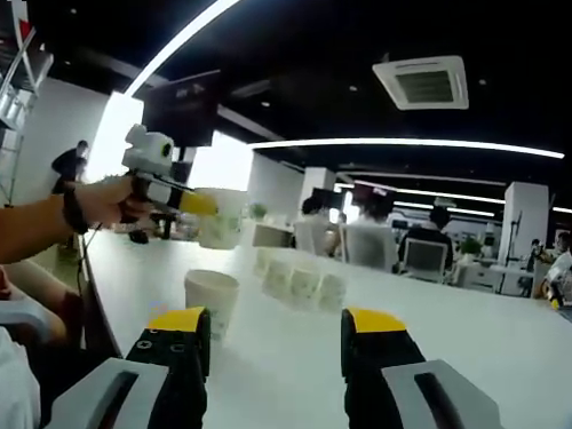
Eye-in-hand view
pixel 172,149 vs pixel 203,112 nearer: Pixel 172,149
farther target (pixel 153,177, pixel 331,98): Pixel 331,98
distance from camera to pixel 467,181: 4.65 m
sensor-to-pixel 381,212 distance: 1.67 m
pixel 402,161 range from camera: 5.04 m
